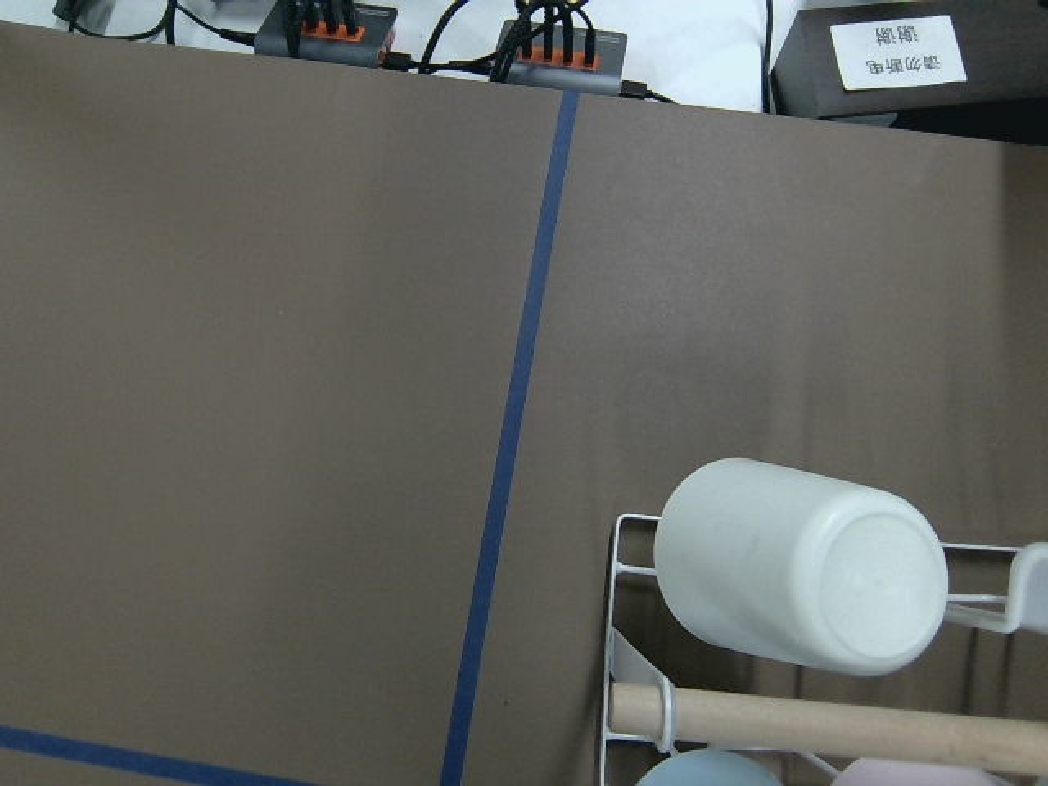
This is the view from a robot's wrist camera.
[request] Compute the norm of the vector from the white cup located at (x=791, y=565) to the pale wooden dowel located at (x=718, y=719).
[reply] 5.2 cm.
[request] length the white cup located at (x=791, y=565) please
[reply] 9.7 cm.
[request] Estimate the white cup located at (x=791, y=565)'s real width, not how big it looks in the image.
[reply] 6.1 cm.
